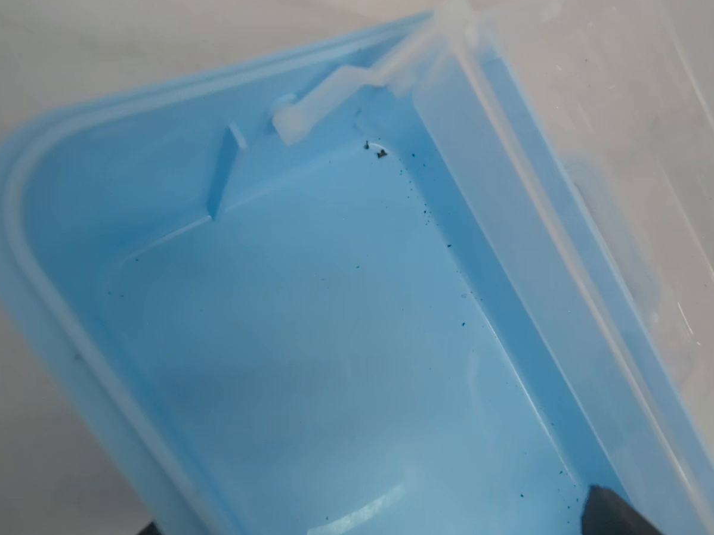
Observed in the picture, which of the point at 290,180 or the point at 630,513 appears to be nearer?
the point at 630,513

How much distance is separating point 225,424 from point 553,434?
163 millimetres

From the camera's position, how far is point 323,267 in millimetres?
170

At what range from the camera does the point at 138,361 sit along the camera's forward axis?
14.0cm

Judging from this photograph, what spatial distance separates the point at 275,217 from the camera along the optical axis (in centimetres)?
16.6

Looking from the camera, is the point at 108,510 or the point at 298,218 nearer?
the point at 108,510

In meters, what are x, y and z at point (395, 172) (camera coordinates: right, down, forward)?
(0.019, -0.042, 0.191)

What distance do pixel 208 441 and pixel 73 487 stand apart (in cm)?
3.7

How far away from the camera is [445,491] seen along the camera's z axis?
171 millimetres

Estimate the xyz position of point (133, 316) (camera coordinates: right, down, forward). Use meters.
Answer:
(-0.074, 0.016, 0.143)

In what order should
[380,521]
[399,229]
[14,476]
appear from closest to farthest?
1. [14,476]
2. [380,521]
3. [399,229]

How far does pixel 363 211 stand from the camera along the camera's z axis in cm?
18.1

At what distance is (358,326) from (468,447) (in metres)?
0.07

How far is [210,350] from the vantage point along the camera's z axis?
14.9 cm

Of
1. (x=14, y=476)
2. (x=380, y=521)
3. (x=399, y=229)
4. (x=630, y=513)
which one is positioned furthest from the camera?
(x=399, y=229)

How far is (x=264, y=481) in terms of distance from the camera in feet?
0.48

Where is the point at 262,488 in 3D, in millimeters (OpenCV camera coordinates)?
(-33, 75, 145)

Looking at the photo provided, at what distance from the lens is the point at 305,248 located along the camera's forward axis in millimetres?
168

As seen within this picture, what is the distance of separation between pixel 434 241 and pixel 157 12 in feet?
0.47

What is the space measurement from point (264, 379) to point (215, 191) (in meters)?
0.07

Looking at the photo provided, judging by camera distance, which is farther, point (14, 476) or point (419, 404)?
point (419, 404)

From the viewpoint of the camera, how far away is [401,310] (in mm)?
180

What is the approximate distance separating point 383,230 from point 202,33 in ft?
0.34
